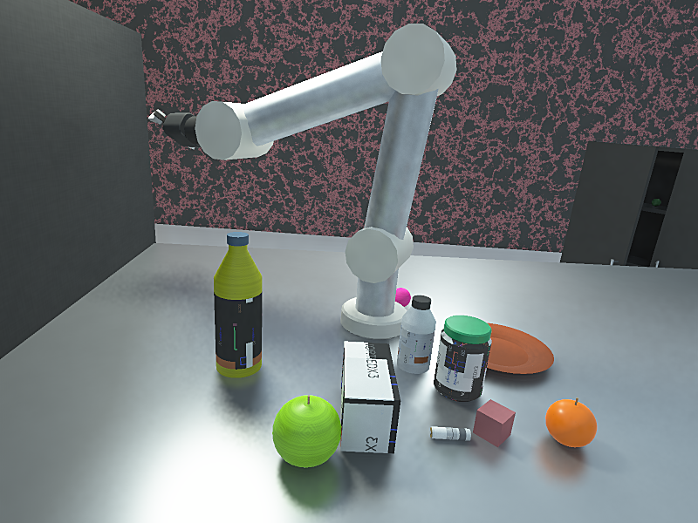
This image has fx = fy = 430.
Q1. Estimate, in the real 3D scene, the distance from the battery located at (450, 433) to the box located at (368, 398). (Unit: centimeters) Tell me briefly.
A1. I'd say 13.2 cm.

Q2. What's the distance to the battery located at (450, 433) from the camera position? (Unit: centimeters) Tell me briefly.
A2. Approximately 55.2 cm.

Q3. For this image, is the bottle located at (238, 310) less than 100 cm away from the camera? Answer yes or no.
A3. yes

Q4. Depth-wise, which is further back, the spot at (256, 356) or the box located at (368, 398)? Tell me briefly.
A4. I'd go with the spot at (256, 356).

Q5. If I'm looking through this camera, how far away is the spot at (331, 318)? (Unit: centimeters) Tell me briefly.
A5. Around 87.1 cm.

